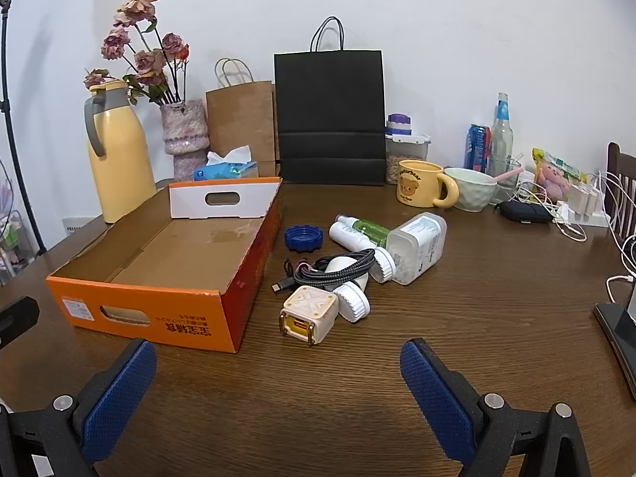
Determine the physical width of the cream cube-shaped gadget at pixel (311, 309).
Approximately 48 millimeters.
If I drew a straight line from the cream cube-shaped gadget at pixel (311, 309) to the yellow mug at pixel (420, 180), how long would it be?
Approximately 393 millimeters.
